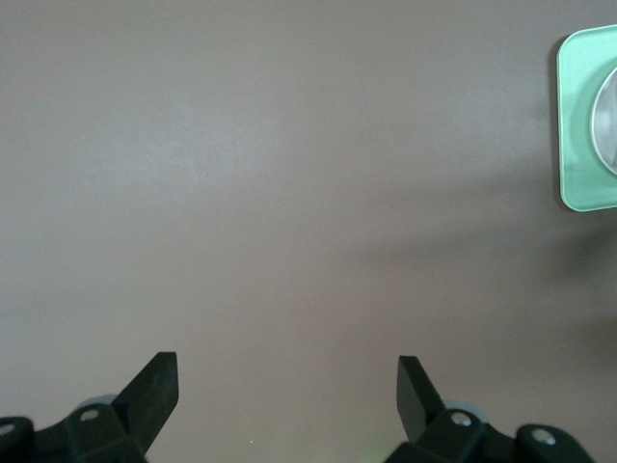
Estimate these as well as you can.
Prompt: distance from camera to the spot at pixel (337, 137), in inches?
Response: 22.4 in

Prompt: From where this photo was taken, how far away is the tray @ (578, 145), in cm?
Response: 56.5 cm

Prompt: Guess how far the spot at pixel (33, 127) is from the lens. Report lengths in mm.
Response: 566 mm

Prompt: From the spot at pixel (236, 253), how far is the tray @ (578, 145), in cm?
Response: 55.4 cm

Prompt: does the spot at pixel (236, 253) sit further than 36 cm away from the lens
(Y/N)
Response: Y

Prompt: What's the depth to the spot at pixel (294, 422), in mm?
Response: 644 mm

